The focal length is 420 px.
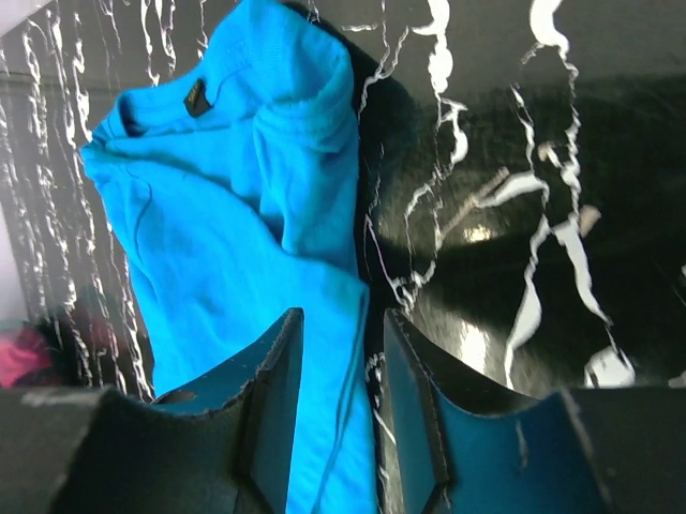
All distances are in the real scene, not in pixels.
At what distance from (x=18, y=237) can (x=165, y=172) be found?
47.8 centimetres

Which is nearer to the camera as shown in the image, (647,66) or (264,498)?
(264,498)

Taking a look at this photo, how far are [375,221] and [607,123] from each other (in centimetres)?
8.4

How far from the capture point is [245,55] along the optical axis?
18.1cm

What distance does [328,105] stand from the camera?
0.144 metres

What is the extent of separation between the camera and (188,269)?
24.7cm

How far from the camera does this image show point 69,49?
32.2 cm

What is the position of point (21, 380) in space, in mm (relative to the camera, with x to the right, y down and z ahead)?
(-389, 143, 496)

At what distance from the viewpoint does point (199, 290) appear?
243mm

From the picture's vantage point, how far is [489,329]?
0.146 meters

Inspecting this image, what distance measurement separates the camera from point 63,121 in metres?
0.363

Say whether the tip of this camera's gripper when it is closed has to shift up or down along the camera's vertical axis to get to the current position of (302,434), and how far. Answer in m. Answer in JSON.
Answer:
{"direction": "down", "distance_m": 0.069}

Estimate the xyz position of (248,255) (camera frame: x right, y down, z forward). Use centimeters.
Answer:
(-4.8, -0.3, 20.4)

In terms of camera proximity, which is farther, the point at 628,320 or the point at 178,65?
the point at 178,65

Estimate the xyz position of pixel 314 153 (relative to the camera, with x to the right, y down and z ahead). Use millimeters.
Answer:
(-11, -38, 147)

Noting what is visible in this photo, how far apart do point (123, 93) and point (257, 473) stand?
0.870 feet

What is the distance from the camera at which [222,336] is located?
239mm

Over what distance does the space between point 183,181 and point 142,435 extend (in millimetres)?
212

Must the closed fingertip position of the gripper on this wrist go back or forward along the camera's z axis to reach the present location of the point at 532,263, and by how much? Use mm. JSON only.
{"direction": "back", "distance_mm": 18}

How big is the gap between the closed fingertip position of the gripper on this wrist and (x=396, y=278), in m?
0.031

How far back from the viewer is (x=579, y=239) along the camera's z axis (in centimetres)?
12.1

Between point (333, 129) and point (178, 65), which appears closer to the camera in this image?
point (333, 129)

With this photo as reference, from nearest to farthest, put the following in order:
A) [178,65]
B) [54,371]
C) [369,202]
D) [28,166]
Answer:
[369,202] < [178,65] < [28,166] < [54,371]

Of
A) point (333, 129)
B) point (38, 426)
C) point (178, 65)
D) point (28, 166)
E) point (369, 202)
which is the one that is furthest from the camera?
point (28, 166)

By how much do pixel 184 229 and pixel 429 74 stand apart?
6.59 inches

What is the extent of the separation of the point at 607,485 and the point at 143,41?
0.301m

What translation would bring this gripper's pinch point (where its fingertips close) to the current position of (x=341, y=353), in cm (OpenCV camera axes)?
(-0.1, 1.9, 2.6)
